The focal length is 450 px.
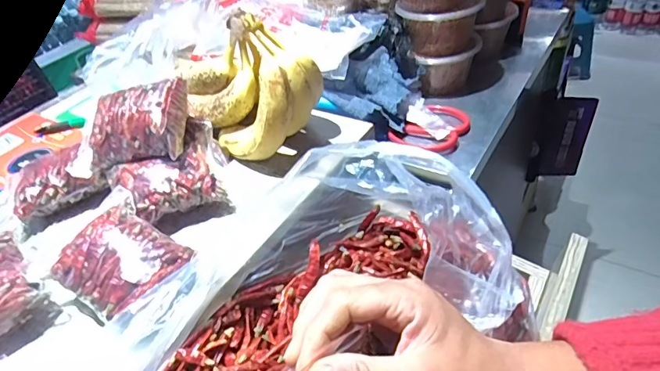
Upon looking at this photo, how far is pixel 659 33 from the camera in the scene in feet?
6.815

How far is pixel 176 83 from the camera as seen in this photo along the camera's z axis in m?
0.417

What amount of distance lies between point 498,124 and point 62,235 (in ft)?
1.654

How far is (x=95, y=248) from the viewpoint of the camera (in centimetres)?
33.6

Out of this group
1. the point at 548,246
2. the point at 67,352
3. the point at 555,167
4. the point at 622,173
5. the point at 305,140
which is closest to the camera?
the point at 67,352

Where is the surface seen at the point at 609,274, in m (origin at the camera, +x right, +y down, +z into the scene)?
(0.798, 0.253, 1.284)

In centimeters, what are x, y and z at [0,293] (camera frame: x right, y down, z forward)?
(-24.1, 7.9, 32.9)

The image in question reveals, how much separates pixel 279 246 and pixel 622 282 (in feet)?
4.159

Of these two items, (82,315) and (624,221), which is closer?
(82,315)

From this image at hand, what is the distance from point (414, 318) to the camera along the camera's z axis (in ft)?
0.823

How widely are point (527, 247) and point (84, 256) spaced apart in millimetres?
1333

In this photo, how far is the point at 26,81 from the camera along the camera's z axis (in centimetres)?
148.1

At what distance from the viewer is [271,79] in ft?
1.326

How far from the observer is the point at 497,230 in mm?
285

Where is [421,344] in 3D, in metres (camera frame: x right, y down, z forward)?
(0.051, 0.088, 0.247)

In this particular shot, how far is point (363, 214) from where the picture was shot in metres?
0.395

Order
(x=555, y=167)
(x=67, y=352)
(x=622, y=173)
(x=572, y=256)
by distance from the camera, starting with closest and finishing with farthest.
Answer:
(x=67, y=352) → (x=572, y=256) → (x=555, y=167) → (x=622, y=173)

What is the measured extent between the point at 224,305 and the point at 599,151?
5.482 feet

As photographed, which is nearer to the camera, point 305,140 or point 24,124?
point 305,140

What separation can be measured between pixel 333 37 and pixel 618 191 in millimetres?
1342

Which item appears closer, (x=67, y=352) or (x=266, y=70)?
(x=67, y=352)

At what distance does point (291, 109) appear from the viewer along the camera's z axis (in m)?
0.436

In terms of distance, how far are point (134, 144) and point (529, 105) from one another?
2.652ft
